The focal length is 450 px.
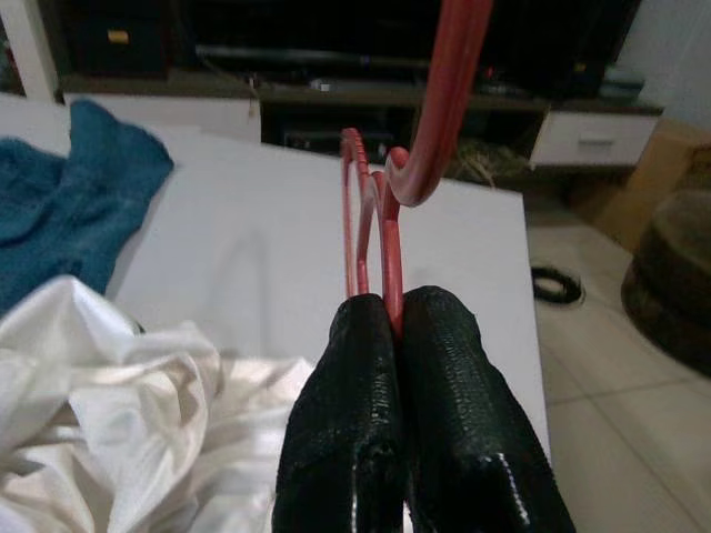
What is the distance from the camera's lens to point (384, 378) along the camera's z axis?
66 mm

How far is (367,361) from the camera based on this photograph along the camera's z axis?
0.068 metres

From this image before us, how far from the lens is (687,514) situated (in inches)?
38.17

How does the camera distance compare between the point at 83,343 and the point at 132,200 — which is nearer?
the point at 83,343

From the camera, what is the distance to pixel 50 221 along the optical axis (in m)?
0.400

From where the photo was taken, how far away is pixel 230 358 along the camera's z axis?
1.003 ft

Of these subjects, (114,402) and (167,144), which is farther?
(167,144)

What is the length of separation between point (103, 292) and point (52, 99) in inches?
44.19

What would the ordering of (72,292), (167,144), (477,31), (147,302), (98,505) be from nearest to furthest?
(477,31) < (98,505) < (72,292) < (147,302) < (167,144)

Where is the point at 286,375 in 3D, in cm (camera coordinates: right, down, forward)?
(-4.3, 7.0, 27.4)

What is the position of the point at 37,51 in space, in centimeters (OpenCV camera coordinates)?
(-79.6, -52.7, 112.1)

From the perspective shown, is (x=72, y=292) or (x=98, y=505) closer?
(x=98, y=505)

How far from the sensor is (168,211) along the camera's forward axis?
1.556 feet

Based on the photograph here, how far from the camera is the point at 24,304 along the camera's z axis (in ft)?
0.786

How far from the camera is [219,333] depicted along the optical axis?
326 millimetres

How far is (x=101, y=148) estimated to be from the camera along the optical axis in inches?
18.04

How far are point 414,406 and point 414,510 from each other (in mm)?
14

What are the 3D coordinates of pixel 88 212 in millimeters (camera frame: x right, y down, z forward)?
(-248, -46, 415)

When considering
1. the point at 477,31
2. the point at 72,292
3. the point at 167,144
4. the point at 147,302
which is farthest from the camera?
the point at 167,144

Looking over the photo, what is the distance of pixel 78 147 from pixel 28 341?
11.70 inches

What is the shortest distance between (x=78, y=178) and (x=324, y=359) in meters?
0.446

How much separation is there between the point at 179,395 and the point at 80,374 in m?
0.049

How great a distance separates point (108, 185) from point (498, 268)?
0.396m
